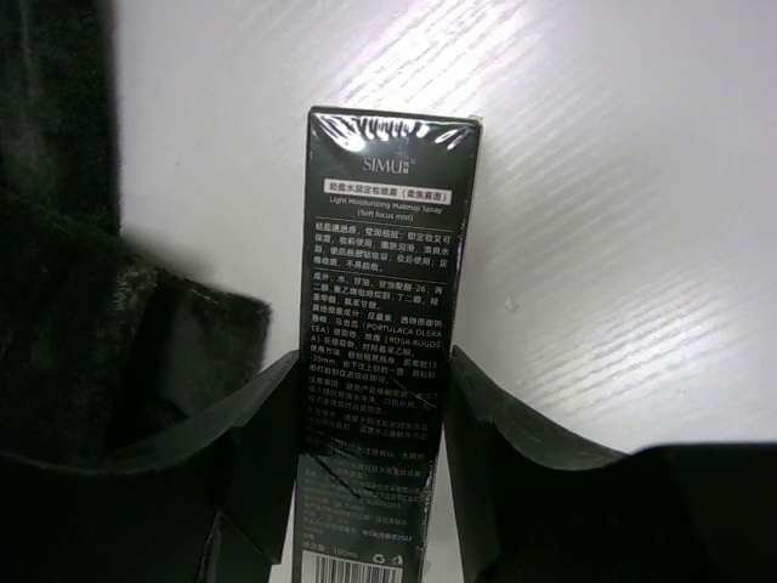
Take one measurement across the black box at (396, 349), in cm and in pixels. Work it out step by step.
Physical size ≈ 4.1 cm
Opposite edges: (298, 344), (450, 353)
Size in pixels = √((450 − 298)² + (353 − 344)²) = 152 px
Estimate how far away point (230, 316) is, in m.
0.164
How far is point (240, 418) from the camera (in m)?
0.090
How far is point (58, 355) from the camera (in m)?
0.146
